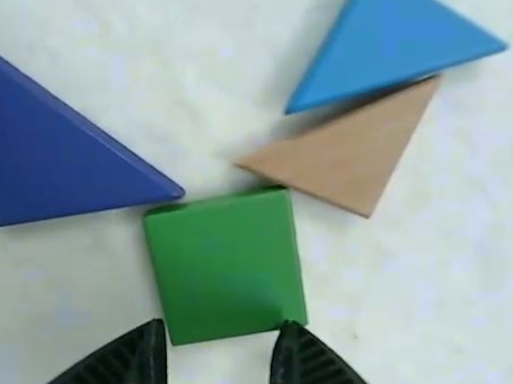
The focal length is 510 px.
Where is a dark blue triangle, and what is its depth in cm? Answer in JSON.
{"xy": [41, 136], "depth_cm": 11.6}
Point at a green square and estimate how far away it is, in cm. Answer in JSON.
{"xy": [227, 259], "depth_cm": 12.2}
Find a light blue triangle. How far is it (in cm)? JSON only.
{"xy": [391, 41], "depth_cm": 10.4}
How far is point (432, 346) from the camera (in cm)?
13.4
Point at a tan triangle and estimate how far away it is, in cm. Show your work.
Location: (346, 153)
Edges: (337, 116), (375, 208)
Size in pixels = sqrt((375 - 337)^2 + (208 - 116)^2) = 100 px
Actual size: about 2.2 cm
Depth = focal length * actual size / size in pixels = 510 * 2.2 / 100 = 11.2 cm
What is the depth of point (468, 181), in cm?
12.1
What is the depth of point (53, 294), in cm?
13.8
